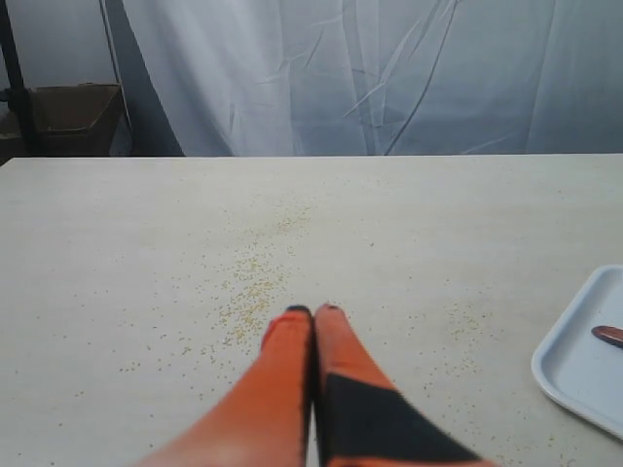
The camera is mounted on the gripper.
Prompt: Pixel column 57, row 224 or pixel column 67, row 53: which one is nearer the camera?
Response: Pixel column 57, row 224.

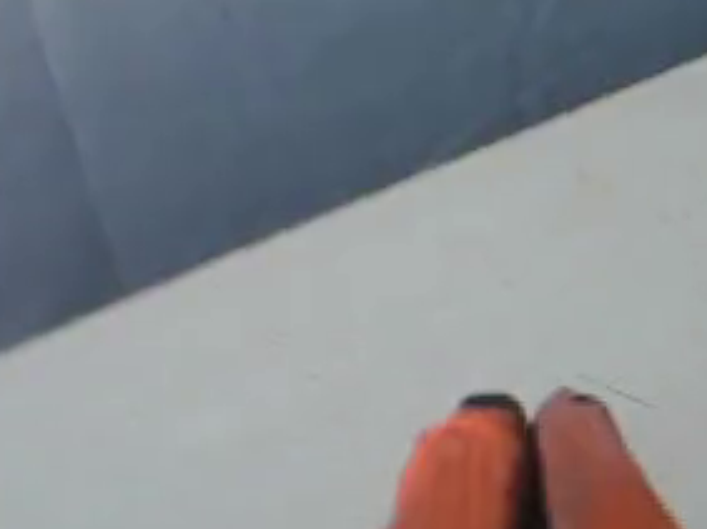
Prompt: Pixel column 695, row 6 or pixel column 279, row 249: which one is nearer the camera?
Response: Pixel column 279, row 249.

